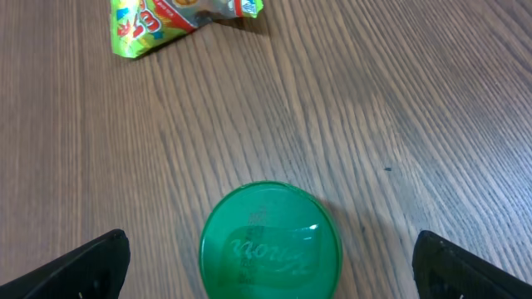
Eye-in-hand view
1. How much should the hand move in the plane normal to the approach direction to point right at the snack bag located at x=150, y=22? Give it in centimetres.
Left by 10.6 centimetres; up by 7.0 centimetres.
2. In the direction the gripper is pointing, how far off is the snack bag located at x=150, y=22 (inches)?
Roughly 7.9 inches.
